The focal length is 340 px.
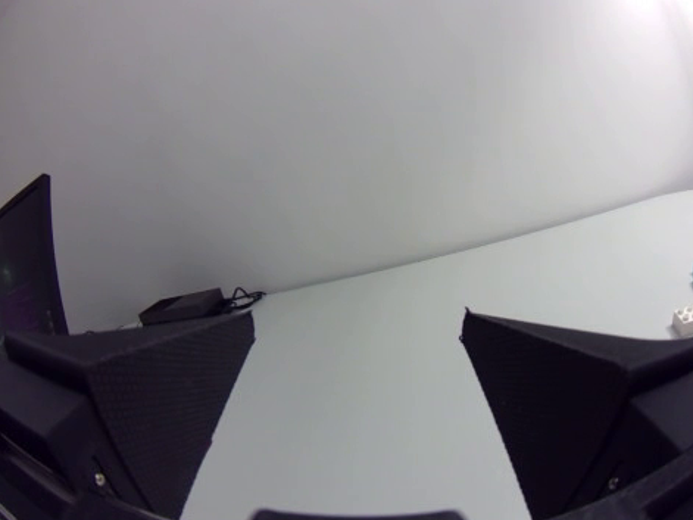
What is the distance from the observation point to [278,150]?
757mm

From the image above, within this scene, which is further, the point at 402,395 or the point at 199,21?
the point at 199,21

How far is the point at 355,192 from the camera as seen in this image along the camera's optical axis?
76.7 cm

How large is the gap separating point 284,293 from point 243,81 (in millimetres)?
545

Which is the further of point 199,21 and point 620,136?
point 199,21

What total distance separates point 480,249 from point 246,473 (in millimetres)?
656

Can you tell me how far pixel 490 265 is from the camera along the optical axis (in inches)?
24.74

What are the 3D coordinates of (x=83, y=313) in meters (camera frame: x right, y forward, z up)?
(-1.092, 1.059, -0.245)

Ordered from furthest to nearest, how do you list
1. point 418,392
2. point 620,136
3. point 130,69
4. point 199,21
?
1. point 130,69
2. point 199,21
3. point 620,136
4. point 418,392

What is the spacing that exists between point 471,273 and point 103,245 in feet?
3.689

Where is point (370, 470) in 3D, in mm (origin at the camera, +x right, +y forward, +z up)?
(20, 263, -194)

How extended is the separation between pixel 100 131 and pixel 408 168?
0.958 meters

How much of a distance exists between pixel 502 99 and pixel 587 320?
0.547 meters

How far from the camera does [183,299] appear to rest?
0.841 m

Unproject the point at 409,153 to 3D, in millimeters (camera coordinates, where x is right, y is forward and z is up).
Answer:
(144, 722, 239)

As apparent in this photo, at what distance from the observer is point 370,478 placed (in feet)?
0.832

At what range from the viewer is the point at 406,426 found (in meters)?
0.307

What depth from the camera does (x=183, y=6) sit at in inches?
25.75

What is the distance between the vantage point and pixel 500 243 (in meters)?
0.724

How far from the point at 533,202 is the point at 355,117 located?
47.6 cm

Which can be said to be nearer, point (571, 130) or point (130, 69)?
point (571, 130)

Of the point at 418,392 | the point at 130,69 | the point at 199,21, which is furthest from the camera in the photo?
the point at 130,69

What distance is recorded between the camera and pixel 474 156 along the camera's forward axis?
70.4 cm
